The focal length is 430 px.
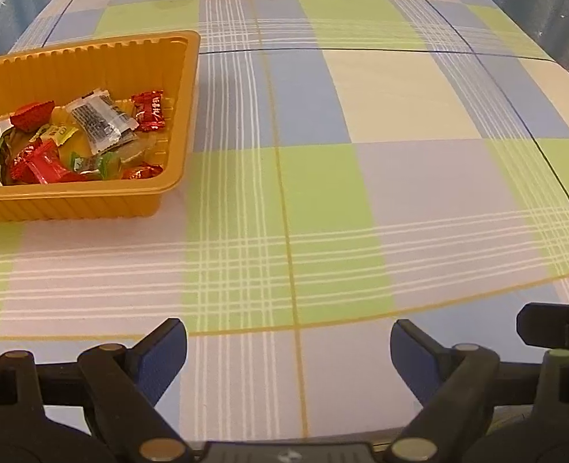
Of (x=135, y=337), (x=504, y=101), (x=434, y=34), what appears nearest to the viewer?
(x=135, y=337)

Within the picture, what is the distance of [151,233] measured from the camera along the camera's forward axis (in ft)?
1.068

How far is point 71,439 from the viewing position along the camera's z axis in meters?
0.059

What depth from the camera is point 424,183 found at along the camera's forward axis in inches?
14.55

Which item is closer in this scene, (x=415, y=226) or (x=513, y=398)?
(x=513, y=398)

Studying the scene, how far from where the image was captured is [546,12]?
857mm

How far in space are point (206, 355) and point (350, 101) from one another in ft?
0.978

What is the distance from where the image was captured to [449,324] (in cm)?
28.9

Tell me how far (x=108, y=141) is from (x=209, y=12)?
29.9 cm

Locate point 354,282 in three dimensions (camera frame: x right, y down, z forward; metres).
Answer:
(0.051, 0.037, 0.308)

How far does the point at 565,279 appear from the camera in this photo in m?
0.312

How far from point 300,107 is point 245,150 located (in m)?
0.085

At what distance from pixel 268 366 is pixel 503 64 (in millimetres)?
510

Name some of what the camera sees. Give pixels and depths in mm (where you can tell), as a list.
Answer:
- orange tray [29, 206]
- table [415, 180]: 372 mm

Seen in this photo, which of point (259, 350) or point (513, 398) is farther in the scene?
point (259, 350)

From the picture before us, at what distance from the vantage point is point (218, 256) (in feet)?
1.037

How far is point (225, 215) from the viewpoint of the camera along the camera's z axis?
0.339m

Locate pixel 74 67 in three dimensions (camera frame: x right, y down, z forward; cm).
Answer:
(-22.0, -17.0, 38.7)
